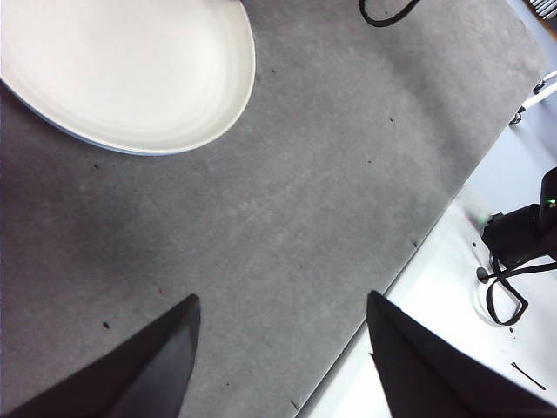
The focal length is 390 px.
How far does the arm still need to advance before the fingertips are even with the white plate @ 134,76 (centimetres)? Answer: Still 24.9 centimetres.
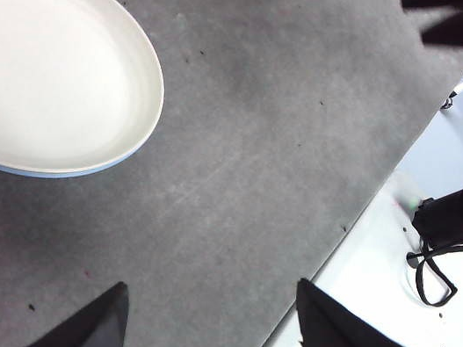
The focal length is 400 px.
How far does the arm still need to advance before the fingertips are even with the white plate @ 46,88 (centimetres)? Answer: Still 23.3 centimetres.
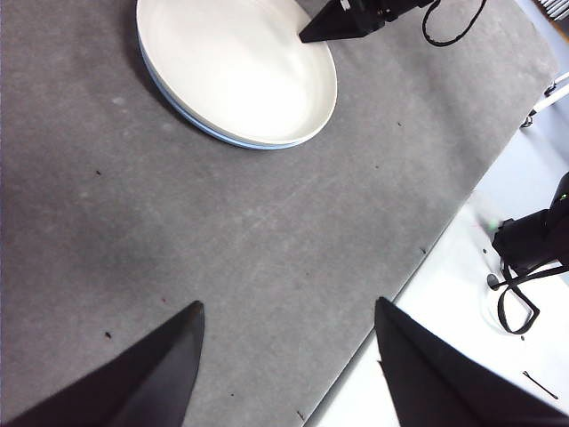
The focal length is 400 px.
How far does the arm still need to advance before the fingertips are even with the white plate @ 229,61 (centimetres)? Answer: Still 32.7 centimetres.
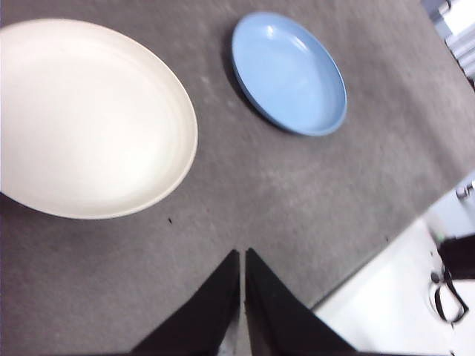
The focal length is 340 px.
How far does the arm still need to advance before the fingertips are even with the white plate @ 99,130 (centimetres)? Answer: Still 21.6 centimetres.
